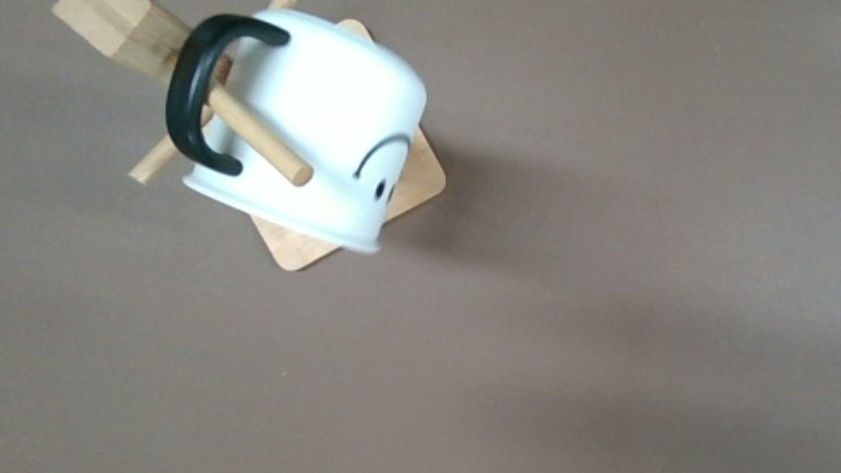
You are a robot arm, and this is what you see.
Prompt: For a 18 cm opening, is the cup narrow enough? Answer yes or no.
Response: yes

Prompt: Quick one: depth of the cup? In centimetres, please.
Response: The depth is 28.8 cm.

